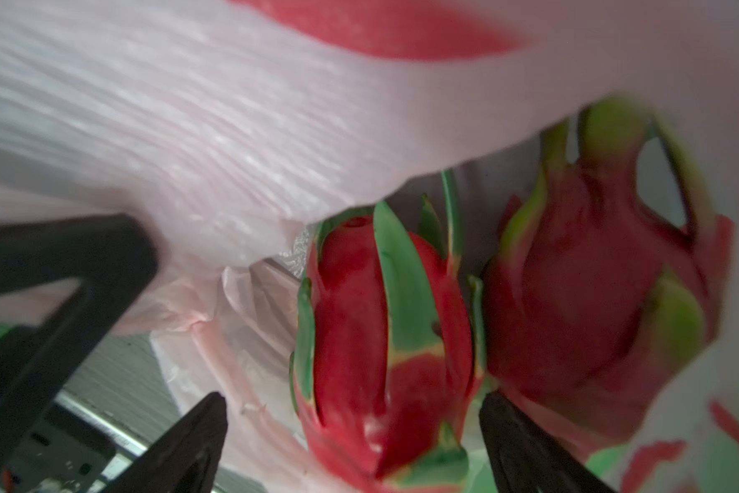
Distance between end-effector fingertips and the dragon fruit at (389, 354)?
Something like 0.9 in.
